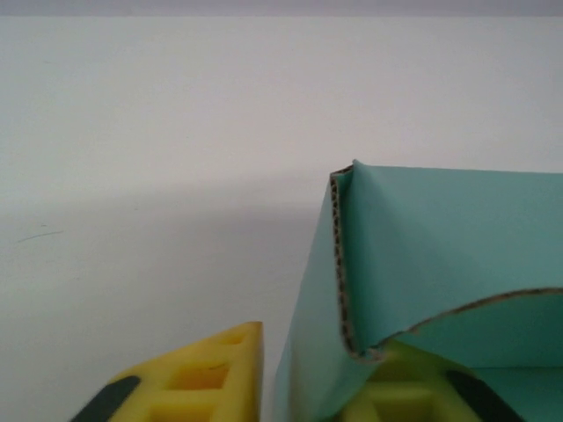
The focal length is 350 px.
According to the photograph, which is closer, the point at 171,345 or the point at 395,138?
the point at 171,345

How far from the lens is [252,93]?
0.908ft

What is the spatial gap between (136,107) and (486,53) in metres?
0.390

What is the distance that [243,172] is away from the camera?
0.216 m

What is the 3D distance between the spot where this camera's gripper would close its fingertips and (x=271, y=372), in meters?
0.058

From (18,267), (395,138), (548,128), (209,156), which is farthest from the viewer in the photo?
(548,128)

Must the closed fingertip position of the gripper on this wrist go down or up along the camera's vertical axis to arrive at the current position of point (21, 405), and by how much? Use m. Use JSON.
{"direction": "down", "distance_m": 0.036}

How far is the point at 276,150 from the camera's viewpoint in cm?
23.4

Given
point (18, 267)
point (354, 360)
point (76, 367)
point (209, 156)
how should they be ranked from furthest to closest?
point (209, 156), point (18, 267), point (76, 367), point (354, 360)

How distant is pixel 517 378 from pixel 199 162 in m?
0.194

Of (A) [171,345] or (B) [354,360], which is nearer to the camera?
(B) [354,360]

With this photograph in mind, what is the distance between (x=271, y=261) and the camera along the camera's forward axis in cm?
17.6

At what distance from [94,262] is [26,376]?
5.2cm

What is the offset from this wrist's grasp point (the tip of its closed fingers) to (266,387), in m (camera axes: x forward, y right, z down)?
(0.044, -0.007, 0.036)

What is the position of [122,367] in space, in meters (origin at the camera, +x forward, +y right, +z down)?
(0.135, -0.062, 0.062)

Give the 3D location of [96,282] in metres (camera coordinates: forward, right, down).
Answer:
(0.157, -0.084, 0.033)

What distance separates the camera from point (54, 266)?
0.523 feet

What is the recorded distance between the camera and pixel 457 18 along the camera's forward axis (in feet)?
1.532

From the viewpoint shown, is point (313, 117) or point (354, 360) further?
point (313, 117)

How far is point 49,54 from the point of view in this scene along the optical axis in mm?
278

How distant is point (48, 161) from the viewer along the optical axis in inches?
7.95

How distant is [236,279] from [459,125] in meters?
0.233

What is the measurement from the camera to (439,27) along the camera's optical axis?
432 mm

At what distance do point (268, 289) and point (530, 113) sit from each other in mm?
305

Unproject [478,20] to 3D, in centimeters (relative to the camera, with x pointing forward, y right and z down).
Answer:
(46.9, 27.4, -26.2)

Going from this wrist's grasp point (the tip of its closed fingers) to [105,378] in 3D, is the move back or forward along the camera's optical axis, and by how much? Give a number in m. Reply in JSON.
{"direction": "forward", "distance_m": 0.039}

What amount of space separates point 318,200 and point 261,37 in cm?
22.5
